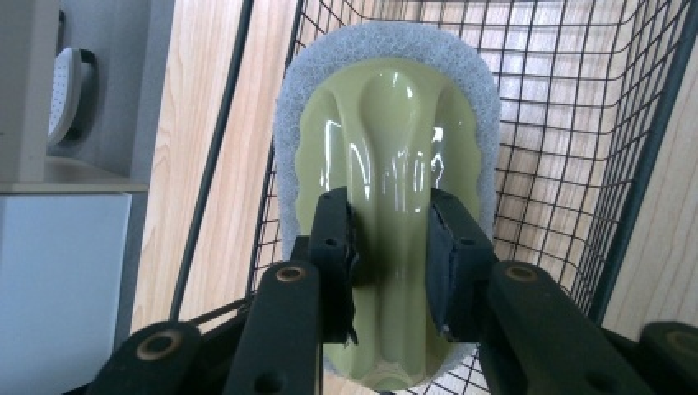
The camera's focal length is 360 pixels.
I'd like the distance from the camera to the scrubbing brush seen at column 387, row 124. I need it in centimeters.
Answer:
9.1 centimeters
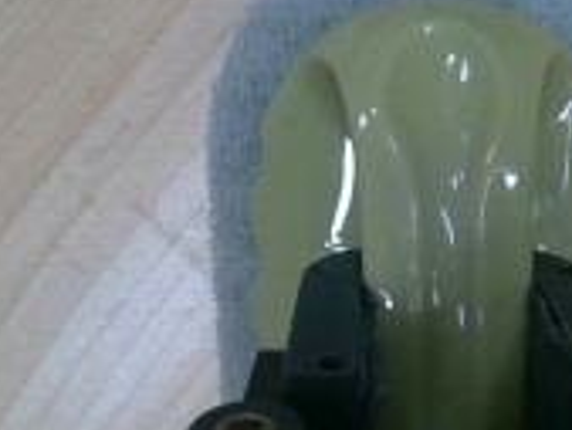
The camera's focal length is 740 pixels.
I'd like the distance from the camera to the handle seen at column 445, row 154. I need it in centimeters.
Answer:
9.0 centimeters
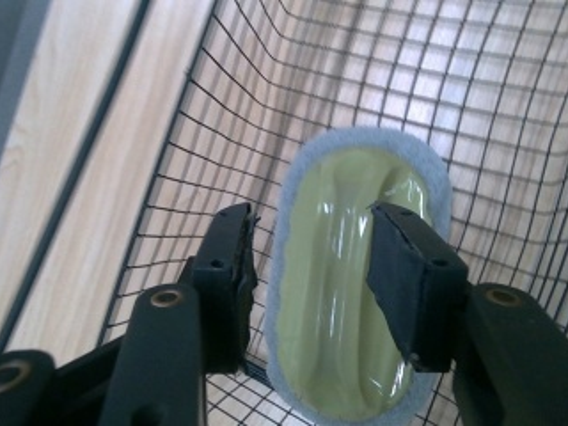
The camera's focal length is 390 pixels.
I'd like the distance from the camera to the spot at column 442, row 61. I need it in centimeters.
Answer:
18.9 centimeters
